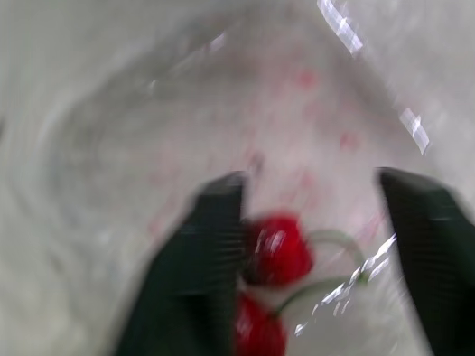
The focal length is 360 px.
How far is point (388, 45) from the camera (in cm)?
15.1
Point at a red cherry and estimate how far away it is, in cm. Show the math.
Location: (280, 256)
Edge pixels: (279, 213), (279, 285)
Size in pixels = 285 − 213 = 72 px
Actual size ≈ 2.7 cm
Distance = focal length × actual size / size in pixels = 360 × 2.7 / 72 = 13.5 cm
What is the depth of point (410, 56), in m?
0.153
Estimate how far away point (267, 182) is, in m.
0.148
